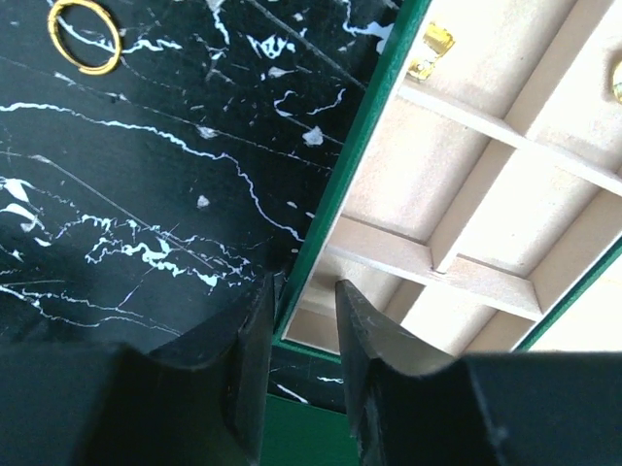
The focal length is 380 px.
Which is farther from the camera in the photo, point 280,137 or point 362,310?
point 280,137

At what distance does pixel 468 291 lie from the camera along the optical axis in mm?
126

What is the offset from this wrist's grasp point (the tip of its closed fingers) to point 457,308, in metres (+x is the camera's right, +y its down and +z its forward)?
(0.059, 0.009, 0.001)

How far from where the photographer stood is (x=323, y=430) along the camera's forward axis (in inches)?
7.48

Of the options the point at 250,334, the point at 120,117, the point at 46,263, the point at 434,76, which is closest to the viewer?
the point at 250,334

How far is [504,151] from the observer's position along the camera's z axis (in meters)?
0.11

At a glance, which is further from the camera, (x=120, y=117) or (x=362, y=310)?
(x=120, y=117)

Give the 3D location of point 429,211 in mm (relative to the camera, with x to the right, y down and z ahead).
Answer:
(40, -9, 131)

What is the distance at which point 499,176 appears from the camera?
4.26 inches

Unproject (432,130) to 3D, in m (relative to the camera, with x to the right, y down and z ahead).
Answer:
(0.037, -0.033, 0.116)

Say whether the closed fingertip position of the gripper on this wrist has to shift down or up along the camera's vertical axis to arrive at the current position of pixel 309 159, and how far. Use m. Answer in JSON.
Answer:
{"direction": "up", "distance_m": 0.046}

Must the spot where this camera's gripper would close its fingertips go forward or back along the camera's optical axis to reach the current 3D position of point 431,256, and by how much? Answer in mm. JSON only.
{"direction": "back", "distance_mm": 18}

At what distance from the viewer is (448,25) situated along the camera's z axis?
0.330 feet

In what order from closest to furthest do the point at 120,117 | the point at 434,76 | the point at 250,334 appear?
the point at 250,334 < the point at 434,76 < the point at 120,117

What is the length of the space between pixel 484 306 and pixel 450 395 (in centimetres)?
11.9

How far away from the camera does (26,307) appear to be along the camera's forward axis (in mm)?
179

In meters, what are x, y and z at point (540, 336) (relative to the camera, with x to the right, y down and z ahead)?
(0.081, 0.035, 0.133)

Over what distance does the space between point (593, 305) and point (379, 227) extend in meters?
0.08

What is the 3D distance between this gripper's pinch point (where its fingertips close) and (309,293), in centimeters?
0.5

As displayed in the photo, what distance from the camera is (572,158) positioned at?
103mm

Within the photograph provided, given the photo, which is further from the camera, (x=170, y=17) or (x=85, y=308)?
(x=85, y=308)

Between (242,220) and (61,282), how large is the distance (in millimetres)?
94

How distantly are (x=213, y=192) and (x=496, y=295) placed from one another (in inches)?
4.18

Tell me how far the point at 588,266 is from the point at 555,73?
0.06 meters

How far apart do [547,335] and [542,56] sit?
3.81 inches

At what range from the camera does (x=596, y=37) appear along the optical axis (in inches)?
3.60

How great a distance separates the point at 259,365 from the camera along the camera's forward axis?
101 millimetres
